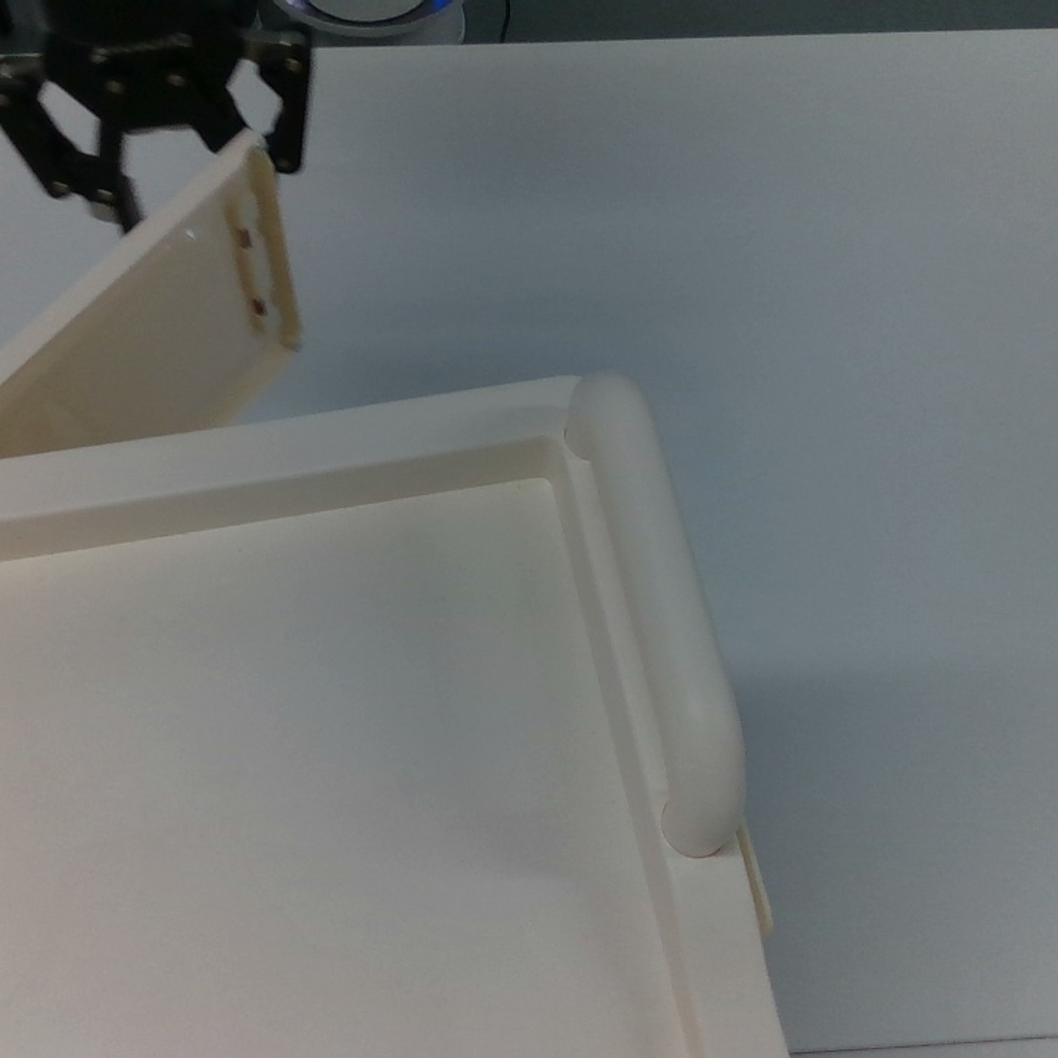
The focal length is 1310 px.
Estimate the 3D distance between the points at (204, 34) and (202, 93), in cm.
2.4
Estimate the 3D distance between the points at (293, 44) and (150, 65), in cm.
6.0
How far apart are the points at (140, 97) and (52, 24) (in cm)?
5.1
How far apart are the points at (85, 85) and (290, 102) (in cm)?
8.5
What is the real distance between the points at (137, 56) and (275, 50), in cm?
5.7
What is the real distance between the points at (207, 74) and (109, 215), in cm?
9.1
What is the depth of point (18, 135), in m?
0.563
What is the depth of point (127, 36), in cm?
50.7
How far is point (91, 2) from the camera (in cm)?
49.7
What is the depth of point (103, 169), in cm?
57.9
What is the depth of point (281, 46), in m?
0.550
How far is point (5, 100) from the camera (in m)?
0.550
